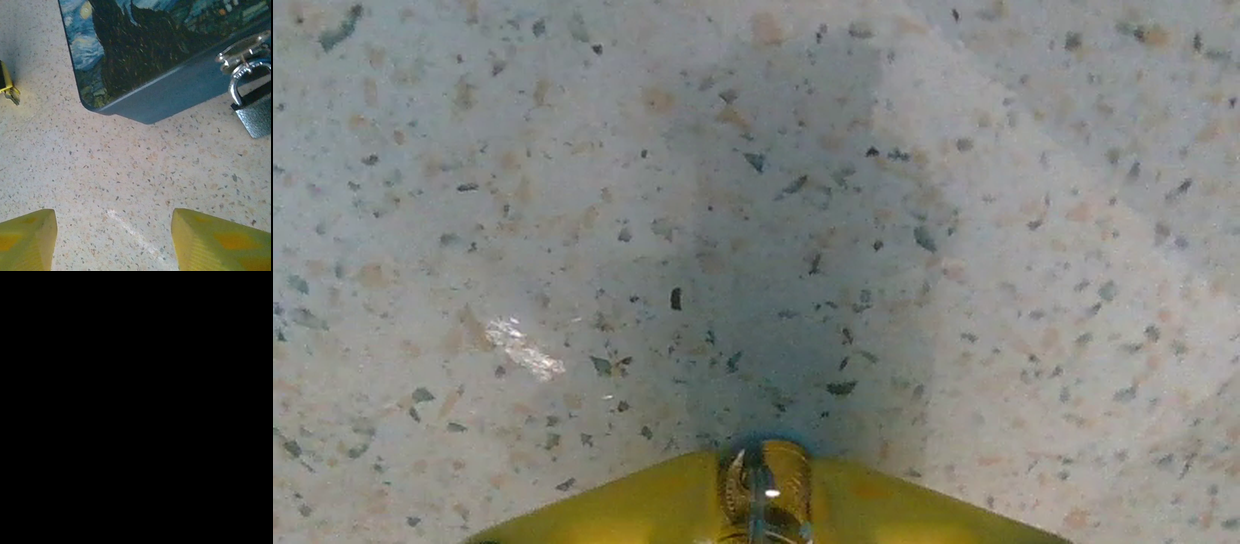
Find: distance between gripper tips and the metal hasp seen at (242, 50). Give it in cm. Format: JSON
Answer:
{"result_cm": 9.4}
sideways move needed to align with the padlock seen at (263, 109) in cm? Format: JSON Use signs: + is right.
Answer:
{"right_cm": 8.5}
